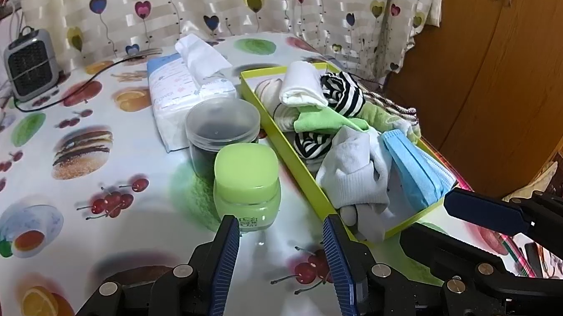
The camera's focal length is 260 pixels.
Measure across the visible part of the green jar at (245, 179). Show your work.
Actual span ≈ 7.2 cm
Endpoints: (243, 143), (249, 231)
Span in the image = √((249 − 243)² + (231 − 143)²) = 88 px
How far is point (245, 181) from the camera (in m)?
0.176
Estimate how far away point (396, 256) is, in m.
0.203
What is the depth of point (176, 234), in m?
0.202
